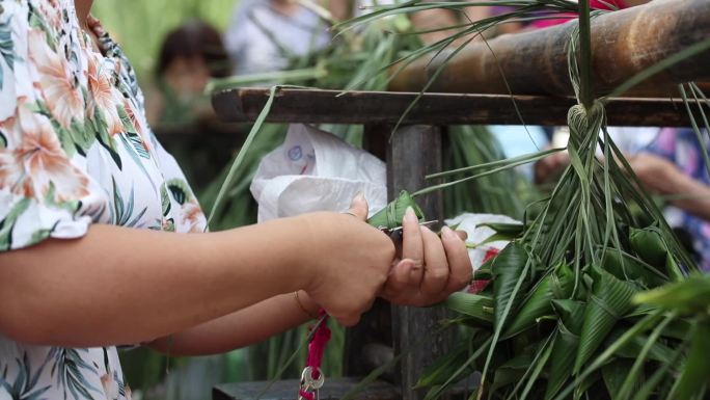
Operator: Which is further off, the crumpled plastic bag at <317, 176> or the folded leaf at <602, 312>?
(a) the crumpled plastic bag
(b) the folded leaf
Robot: (a)
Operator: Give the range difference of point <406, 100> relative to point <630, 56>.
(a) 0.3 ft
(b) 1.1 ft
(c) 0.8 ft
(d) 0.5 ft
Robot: (c)
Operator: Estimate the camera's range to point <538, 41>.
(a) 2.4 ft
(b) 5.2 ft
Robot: (b)
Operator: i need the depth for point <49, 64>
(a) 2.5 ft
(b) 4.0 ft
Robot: (b)
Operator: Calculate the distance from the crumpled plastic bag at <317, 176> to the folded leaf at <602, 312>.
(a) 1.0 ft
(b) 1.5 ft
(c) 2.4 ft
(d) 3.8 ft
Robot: (b)
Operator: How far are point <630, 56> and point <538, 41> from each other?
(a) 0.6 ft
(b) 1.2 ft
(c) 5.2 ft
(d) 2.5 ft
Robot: (a)
